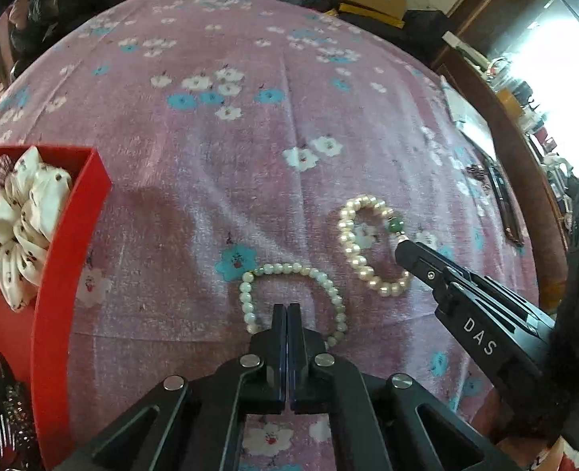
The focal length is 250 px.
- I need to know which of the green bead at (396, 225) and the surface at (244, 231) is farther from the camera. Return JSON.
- {"value": "green bead at (396, 225)"}
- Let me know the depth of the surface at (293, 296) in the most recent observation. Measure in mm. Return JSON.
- {"value_mm": 139}
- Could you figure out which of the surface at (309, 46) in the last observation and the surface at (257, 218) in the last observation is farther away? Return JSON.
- {"value": "surface at (309, 46) in the last observation"}
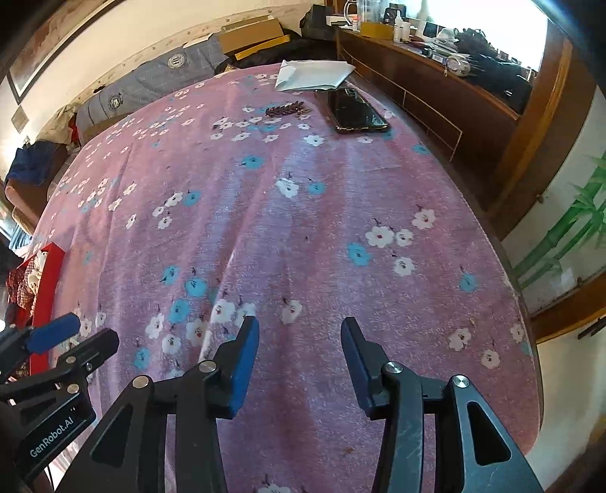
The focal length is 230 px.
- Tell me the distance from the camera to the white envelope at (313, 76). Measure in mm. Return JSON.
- {"value_mm": 377}
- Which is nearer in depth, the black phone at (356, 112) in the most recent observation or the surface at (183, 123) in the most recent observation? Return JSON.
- {"value": "black phone at (356, 112) in the most recent observation"}
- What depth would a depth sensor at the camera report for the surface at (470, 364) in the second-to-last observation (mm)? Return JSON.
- {"value_mm": 161}
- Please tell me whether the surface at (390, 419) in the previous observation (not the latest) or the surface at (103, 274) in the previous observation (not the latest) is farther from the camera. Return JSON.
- {"value": "surface at (103, 274) in the previous observation (not the latest)"}
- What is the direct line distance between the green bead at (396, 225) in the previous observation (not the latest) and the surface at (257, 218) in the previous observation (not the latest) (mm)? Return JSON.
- {"value_mm": 110}
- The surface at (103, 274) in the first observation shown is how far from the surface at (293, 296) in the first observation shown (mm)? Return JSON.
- {"value_mm": 112}
